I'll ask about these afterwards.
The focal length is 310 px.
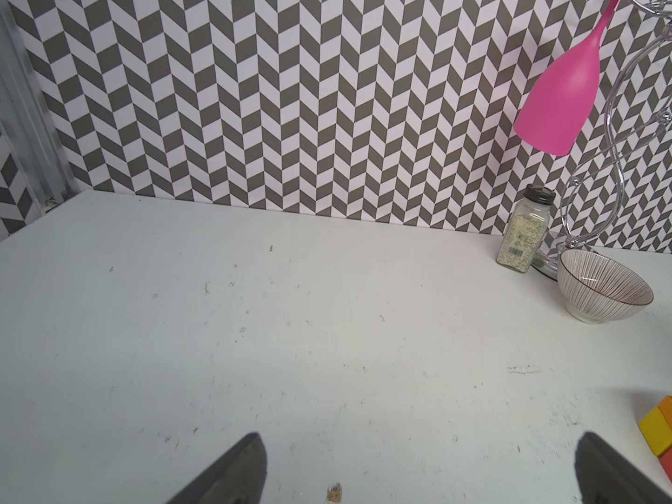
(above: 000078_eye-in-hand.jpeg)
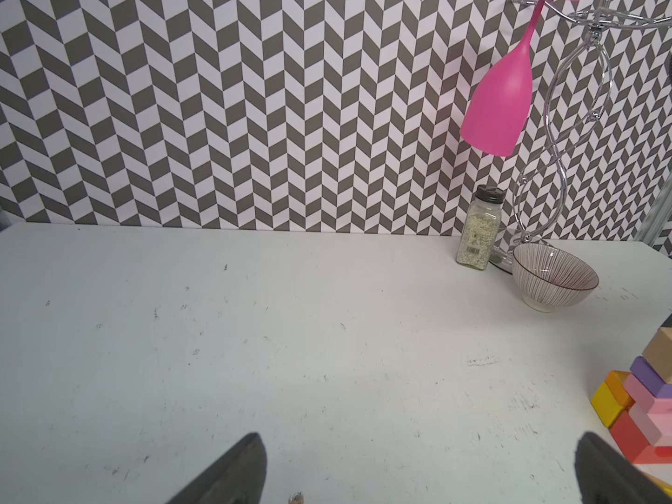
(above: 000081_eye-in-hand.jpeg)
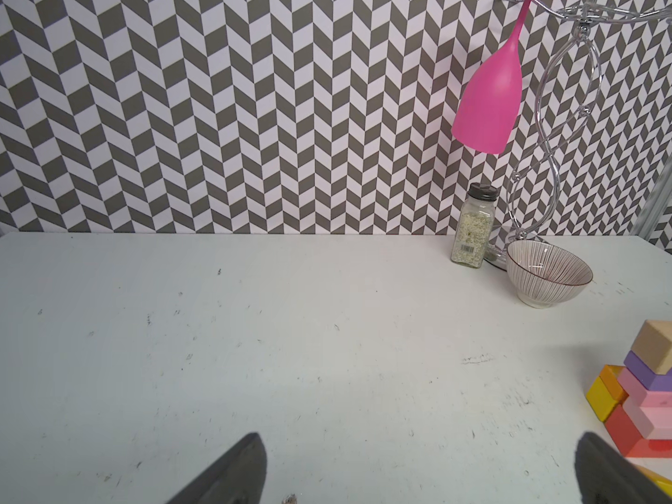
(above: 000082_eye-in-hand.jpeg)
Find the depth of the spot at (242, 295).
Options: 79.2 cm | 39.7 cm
39.7 cm

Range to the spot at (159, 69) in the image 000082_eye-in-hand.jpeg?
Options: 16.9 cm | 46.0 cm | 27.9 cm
46.0 cm

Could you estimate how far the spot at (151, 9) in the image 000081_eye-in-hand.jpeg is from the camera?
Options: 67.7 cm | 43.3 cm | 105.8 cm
43.3 cm

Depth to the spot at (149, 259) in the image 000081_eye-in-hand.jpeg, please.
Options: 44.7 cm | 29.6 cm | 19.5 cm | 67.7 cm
44.7 cm

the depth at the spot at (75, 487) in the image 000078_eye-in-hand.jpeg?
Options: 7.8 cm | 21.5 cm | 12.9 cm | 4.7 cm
21.5 cm

